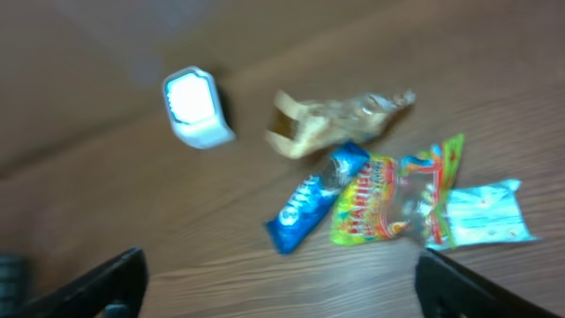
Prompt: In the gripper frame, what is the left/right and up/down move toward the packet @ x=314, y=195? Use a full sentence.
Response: To center the packet @ x=314, y=195 on the tool axis, the gripper moves 49 millimeters to the right and 156 millimeters down.

